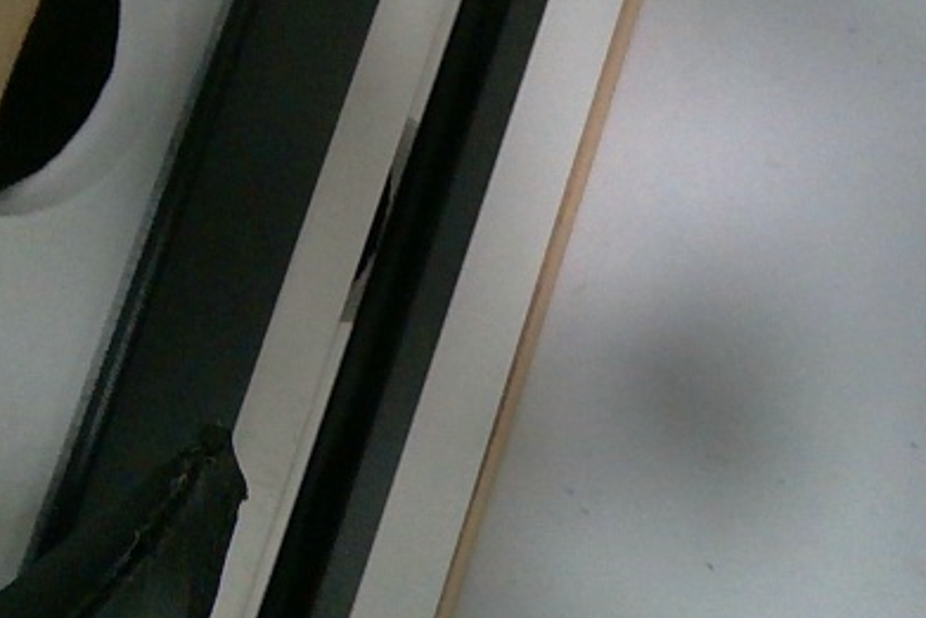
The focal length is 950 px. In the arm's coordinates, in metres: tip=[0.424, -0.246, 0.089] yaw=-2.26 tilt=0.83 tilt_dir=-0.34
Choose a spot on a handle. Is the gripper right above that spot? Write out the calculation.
Handle: at (444, 138)
Going straight down, the gripper lands at: (756, 471)
Offset right in the image ≈ -0.022 m
Offset up in the image ≈ 0.040 m
Image right, in the arm's axes = (cos(yaw), sin(yaw)) = (cos(-2.26), sin(-2.26)) = (-0.636, -0.772)
Image up, in the arm's axes = (-sin(yaw), cos(yaw)) = (0.772, -0.636)
Move = offset right · image right + offset up · image up = -0.022 · (-0.636, -0.772) + 0.040 · (0.772, -0.636) = (0.045, -0.008) m
Target = tip + move = (0.424, -0.246) + (0.045, -0.008) = (0.469, -0.254) m
Distance to move = √(0.045² + (-0.008)²) = 0.046 m
Lined up (within 0.02 m)? 0.046 ≥ 0.02, so no
